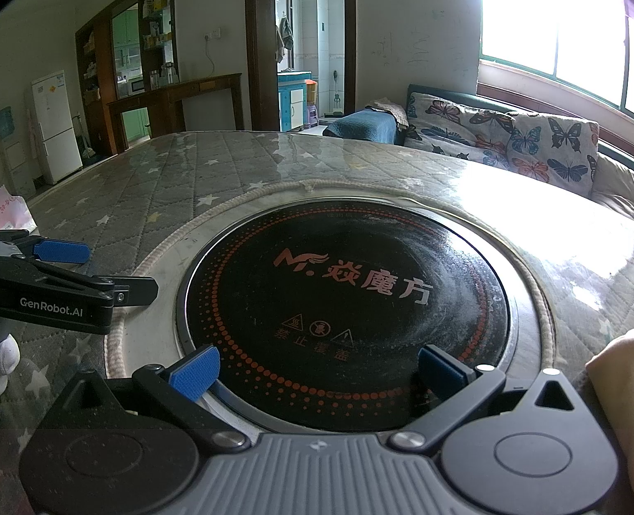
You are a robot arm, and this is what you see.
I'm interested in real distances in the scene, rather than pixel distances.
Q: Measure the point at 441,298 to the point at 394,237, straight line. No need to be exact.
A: 8 cm
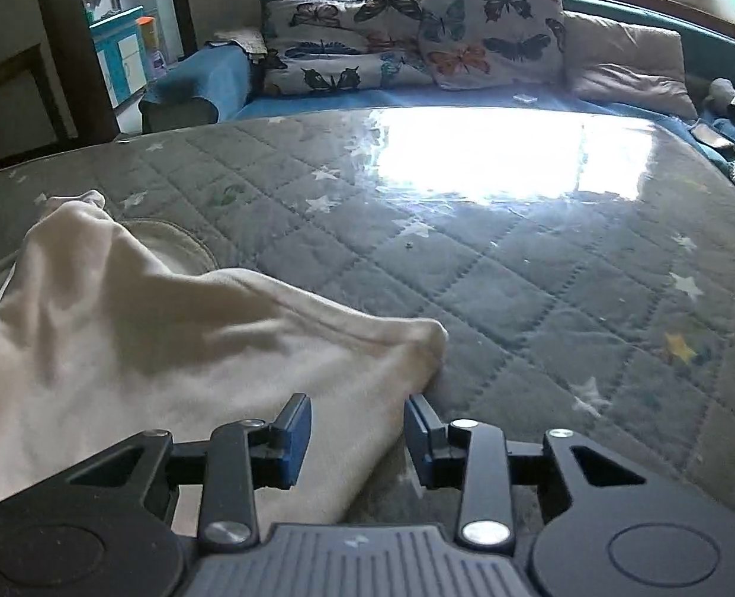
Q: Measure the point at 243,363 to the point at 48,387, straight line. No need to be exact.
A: 13 cm
